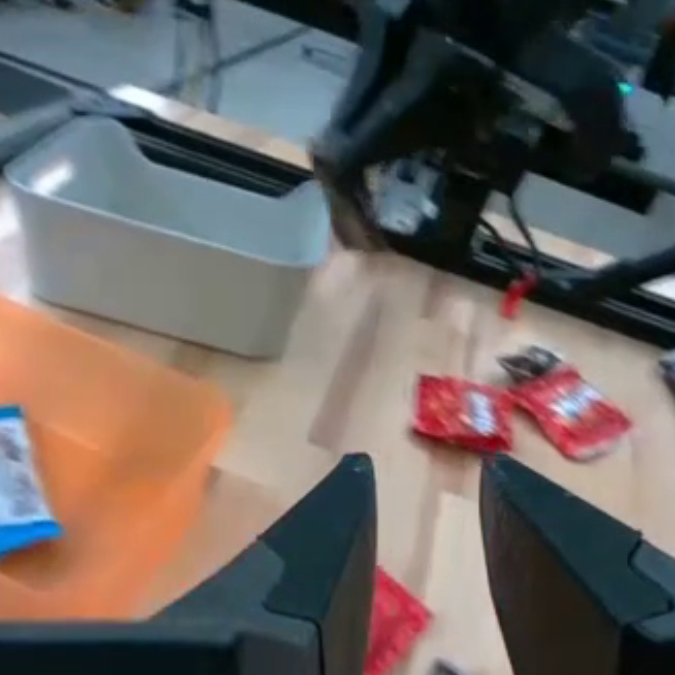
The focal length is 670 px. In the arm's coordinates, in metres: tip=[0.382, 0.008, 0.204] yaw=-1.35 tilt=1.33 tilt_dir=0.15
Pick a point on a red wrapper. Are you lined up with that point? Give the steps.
Red wrapper: at (461, 409)
Where the gripper would land if lowered straight down: below the picture
Offset right in the picture ≈ 0.106 m
Offset up in the picture ≈ 0.280 m
Picture right, in the arm's axes = (cos(yaw), sin(yaw)) = (cos(-1.35), sin(-1.35)) = (0.219, -0.976)
Picture up, in the arm's axes = (-sin(yaw), cos(yaw)) = (0.976, 0.219)
Move = offset right × picture right + offset up × picture up = 0.106 × (0.219, -0.976) + 0.280 × (0.976, 0.219) = (0.296, -0.042) m
Target = tip + move = (0.382, 0.008) + (0.296, -0.042) = (0.678, -0.034) m
Length of the move = √(0.296² + (-0.042)²) = 0.299 m
Lined up (within 0.02 m)? 0.299 ≥ 0.02, so no
